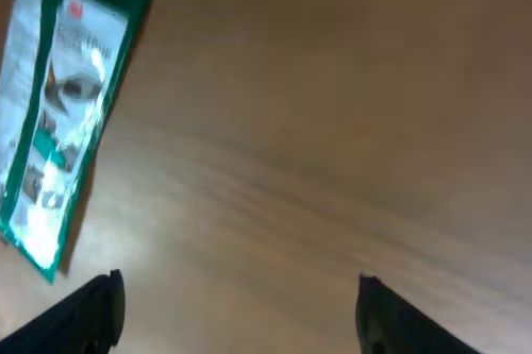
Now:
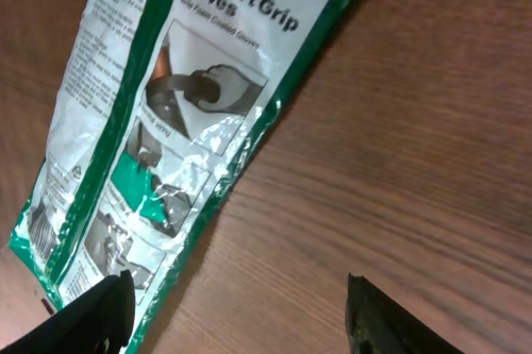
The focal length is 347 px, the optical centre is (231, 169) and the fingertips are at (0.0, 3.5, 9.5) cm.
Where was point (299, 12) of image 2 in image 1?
[109, 47]
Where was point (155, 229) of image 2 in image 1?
[60, 168]
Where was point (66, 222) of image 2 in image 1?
[9, 178]
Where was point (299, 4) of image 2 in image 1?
[109, 44]
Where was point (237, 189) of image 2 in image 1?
[102, 144]
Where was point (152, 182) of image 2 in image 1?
[54, 142]
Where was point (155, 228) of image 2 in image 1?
[60, 167]
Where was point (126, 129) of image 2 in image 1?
[37, 114]
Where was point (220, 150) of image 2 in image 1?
[86, 120]
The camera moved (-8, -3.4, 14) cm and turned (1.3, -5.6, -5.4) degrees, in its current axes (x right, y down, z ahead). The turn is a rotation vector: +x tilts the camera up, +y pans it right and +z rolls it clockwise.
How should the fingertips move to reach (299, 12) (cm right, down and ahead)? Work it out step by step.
Match in image 1: (109, 47)
Lens distortion: small
Corrected for the turn = (109, 47) rotated by (-1.3, 5.6, 5.4) degrees = (158, 50)
Parallax in x = 158 - 299 = -141 px
Pixels from centre = 158 - 231 = -73 px
Depth = (focal length * move right - pixels from centre * move ahead) / parallax = (347 * (-8) - (-73) * 14) / (-141) = (-2776 - (-1022)) / (-141) = -1754 / (-141) = 12.4 cm
Right of the camera = (x - centre x) * depth / focal length = (299 - 231) * 12.4 / 347 = 2.4 cm
Down from the camera = (y - centre y) * depth / focal length = (12 - 169) * 12.4 / 347 = -5.6 cm
Offset = (right, down, depth) - fingertips = (2.4, -5.6, 12.4) - (0.0, 3.5, 9.5) = (2.4, -9.1, 2.9) cm
If I closed now, would that point be between the fingertips? no
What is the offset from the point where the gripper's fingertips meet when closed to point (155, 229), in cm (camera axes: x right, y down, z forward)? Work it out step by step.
Match in image 1: (60, 168)
Lens distortion: small
Corrected for the turn = (60, 168) rotated by (-1.3, 5.6, 5.4) degrees = (101, 162)
Parallax in y = 162 - 229 = -67 px
Pixels from centre = 162 - 169 = -7 px
Depth = (focal length * move down - pixels from centre * move ahead) / parallax = (347 * (-3.4) - (-7) * 14) / (-67) = (-1179.8 - (-98)) / (-67) = -1081.8 / (-67) = 16.1 cm
Right of the camera = (x - centre x) * depth / focal length = (155 - 231) * 16.1 / 347 = -3.5 cm
Down from the camera = (y - centre y) * depth / focal length = (229 - 169) * 16.1 / 347 = 2.8 cm
Offset = (right, down, depth) - fingertips = (-3.5, 2.8, 16.1) - (0.0, 3.5, 9.5) = (-3.5, -0.7, 6.6) cm
If I closed now, would that point be between the fingertips? no
